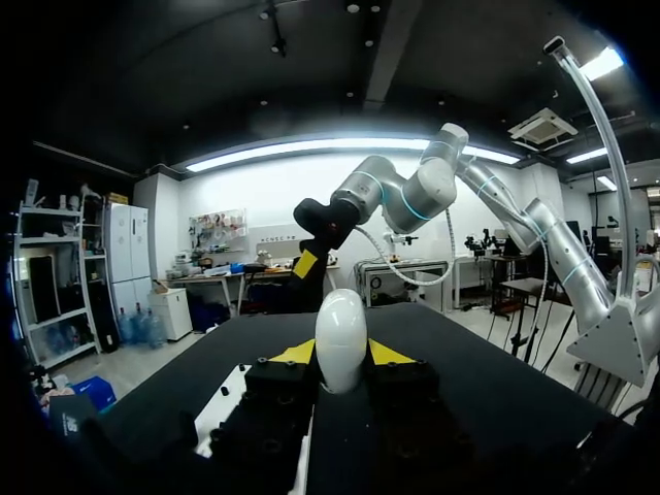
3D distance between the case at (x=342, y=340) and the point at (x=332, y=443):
18.9 centimeters.
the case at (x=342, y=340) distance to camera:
9.9 centimeters.
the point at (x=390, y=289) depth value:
310.1 centimeters.
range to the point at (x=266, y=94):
231.3 centimeters.
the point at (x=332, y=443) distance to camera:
18.1 centimeters.
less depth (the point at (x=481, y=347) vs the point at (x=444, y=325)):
The point at (x=481, y=347).
